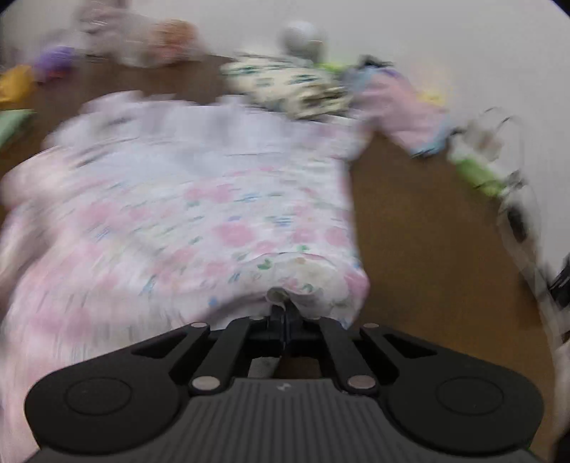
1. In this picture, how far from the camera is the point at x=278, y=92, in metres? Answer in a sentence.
The point at x=278, y=92 is at a depth of 0.300 m.
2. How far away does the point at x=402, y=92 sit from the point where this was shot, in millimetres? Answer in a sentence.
In camera coordinates, the point at x=402, y=92 has a depth of 348 mm.
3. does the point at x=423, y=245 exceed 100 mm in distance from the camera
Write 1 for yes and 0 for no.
1
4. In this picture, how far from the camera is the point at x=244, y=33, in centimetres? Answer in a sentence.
The camera sees the point at x=244, y=33 at a depth of 47.9 cm.
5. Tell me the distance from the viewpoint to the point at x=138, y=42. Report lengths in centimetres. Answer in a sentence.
Relative to the camera, the point at x=138, y=42 sits at a depth of 39.7 cm.
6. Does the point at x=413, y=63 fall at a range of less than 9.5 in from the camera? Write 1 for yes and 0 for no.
0
